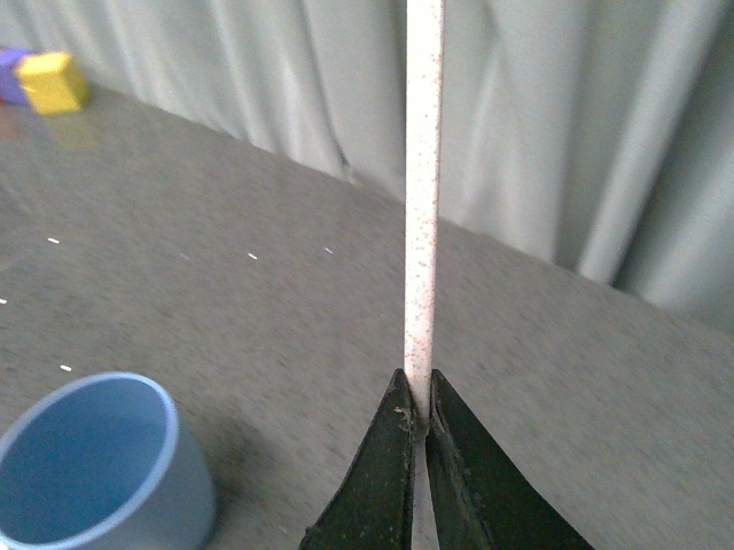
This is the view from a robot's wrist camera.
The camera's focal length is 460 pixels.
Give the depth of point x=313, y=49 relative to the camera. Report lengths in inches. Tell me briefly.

Close to 15.9 inches.

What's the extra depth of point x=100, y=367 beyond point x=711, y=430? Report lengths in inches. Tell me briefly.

I'd say 2.3 inches.

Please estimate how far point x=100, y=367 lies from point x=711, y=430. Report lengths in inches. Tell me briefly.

About 17.6 inches, straight-line.

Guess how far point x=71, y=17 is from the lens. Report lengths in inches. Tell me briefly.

It's 26.8 inches away.

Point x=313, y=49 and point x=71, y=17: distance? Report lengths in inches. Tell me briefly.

I'd say 20.5 inches.

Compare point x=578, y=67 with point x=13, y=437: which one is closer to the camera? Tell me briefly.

Point x=13, y=437.

